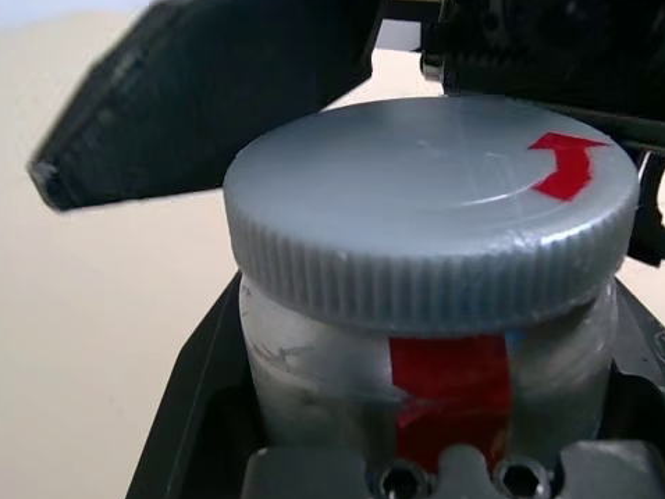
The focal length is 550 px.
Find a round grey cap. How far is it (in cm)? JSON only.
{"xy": [472, 213], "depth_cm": 6.8}
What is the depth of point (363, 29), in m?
0.119
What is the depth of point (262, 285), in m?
0.074
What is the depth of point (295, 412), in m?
0.078
